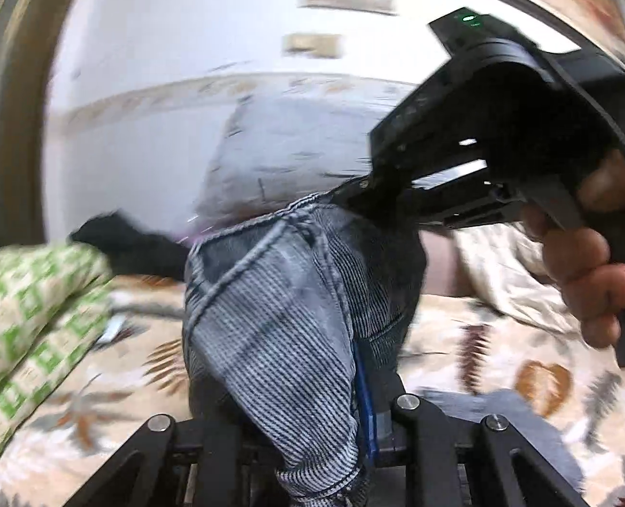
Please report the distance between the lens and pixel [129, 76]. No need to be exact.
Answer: 78 cm
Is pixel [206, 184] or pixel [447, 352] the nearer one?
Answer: pixel [447, 352]
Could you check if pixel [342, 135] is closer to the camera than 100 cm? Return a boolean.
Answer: true
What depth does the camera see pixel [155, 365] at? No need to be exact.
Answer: 34 cm
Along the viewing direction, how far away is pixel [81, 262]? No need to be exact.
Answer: 35 cm
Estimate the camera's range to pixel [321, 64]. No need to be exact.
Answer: 81 cm
